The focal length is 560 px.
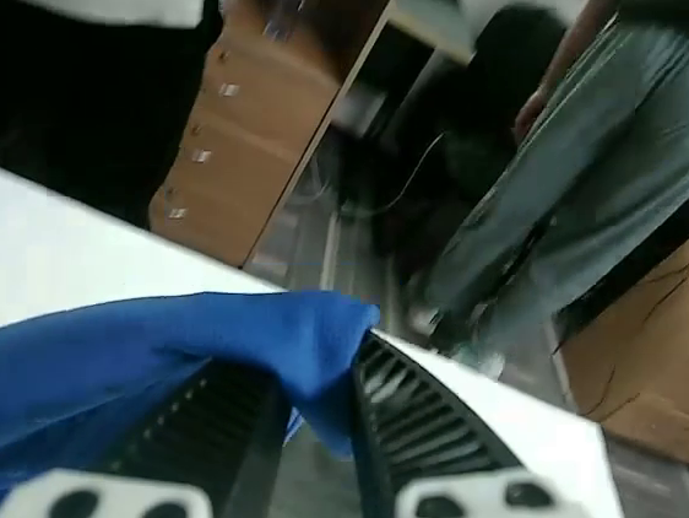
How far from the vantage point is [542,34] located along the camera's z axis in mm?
1946

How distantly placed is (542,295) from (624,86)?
1.867 ft

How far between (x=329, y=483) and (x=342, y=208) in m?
1.711

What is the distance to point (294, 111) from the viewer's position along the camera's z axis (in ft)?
4.463

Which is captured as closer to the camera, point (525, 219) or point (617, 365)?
point (525, 219)

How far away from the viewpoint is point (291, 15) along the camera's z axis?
141.3 cm

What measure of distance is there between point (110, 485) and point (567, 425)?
0.637 metres

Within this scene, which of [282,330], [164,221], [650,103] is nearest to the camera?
[282,330]

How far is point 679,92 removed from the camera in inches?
44.28

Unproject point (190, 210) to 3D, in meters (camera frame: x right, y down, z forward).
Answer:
(-0.435, -0.137, 1.562)

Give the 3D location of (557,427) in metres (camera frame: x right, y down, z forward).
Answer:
(0.231, 0.183, 0.620)

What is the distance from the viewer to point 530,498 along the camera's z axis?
77 millimetres

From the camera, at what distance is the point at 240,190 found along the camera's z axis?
1518 millimetres

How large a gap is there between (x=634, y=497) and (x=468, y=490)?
79.85 inches

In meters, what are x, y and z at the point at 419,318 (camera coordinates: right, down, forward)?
(0.248, 0.195, 1.842)

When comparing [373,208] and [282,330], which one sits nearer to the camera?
[282,330]

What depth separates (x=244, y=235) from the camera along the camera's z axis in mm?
1623

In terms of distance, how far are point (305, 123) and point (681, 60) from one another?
2.667 feet

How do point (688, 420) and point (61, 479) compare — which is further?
point (688, 420)

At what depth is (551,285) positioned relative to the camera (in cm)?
147.4

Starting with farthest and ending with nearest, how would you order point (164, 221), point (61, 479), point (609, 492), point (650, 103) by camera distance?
1. point (164, 221)
2. point (650, 103)
3. point (609, 492)
4. point (61, 479)

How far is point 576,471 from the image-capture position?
58.7 centimetres

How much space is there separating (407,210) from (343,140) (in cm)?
53.8
